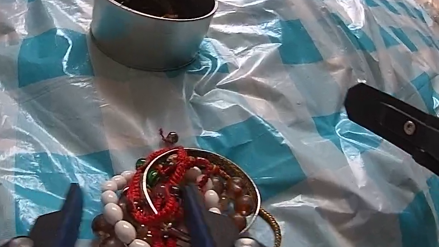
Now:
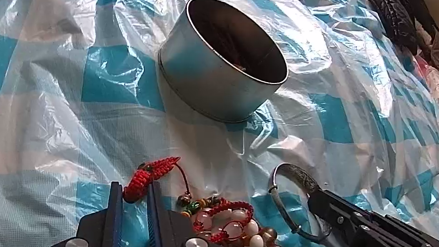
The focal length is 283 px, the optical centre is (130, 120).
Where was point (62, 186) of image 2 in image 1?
[2, 159]
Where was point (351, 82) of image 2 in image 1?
[308, 1]
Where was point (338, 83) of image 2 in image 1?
[293, 6]
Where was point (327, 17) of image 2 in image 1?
out of view
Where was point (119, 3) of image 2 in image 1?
out of view
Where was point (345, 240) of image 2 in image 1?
moved
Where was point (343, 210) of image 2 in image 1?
moved
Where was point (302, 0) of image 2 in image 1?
out of view
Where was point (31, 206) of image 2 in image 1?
out of view
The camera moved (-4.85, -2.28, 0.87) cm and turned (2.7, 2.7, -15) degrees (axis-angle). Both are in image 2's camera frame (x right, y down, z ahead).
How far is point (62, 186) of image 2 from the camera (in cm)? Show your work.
Same point in image 1: (2, 159)
Lens distortion: too large to triangulate
Estimated depth ~ 13.1 cm
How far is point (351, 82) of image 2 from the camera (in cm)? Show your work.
Same point in image 1: (308, 1)
Lens distortion: too large to triangulate
Estimated depth ~ 27.2 cm
